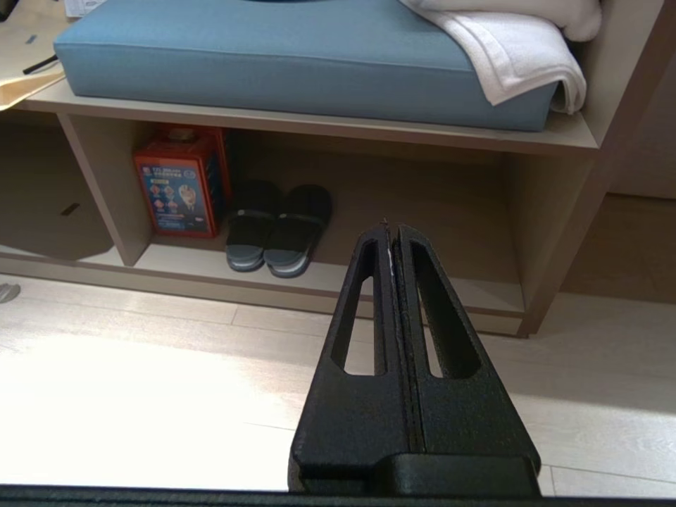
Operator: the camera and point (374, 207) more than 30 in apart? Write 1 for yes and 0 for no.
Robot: 1
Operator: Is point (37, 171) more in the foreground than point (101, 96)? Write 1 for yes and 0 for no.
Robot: 0
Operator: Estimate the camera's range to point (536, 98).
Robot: Approximately 24.0 in
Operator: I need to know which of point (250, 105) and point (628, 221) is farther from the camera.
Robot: Point (628, 221)
